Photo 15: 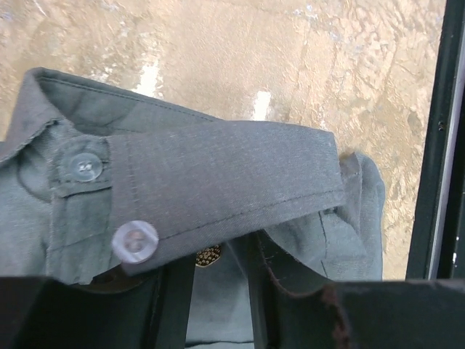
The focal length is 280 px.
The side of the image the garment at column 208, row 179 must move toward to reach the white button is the left.
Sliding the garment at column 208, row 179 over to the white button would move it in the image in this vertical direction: down.
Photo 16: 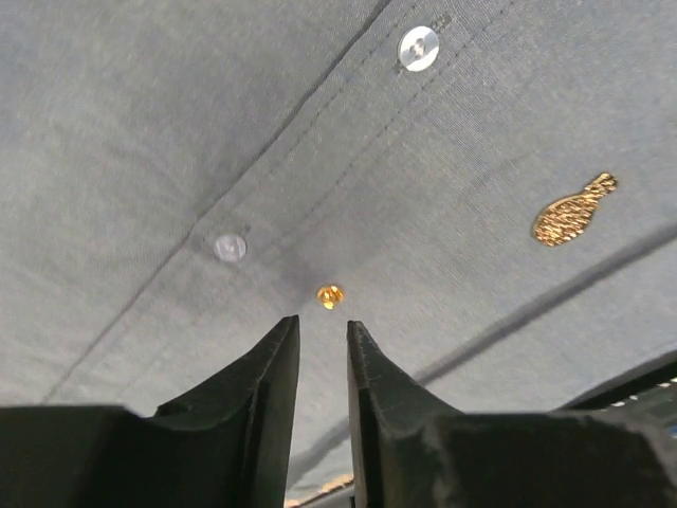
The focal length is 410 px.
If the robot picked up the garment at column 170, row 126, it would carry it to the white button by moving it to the right in the frame.
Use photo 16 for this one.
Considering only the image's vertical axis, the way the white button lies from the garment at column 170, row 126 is up.
